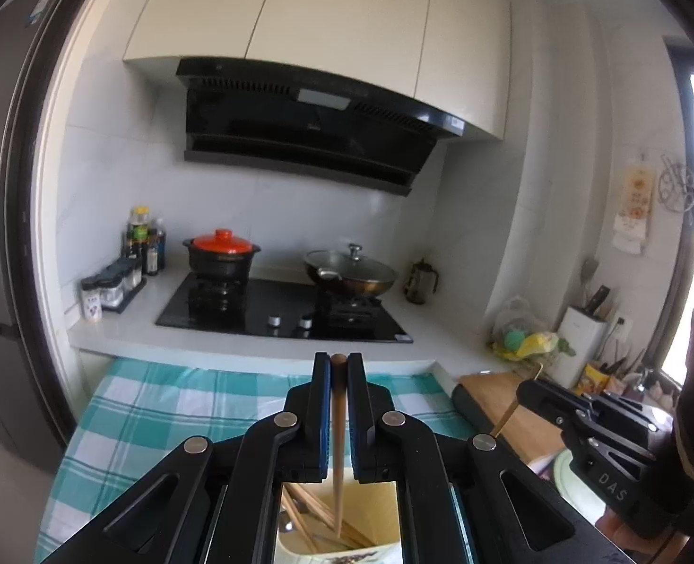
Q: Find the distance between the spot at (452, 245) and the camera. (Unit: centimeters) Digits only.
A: 113.8
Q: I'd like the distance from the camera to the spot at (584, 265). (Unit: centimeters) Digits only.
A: 77.3
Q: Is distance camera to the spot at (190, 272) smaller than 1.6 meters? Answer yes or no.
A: yes
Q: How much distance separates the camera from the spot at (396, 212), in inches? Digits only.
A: 49.0
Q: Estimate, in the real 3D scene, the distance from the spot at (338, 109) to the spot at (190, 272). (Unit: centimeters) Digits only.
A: 81.2
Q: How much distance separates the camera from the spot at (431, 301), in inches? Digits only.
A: 48.6
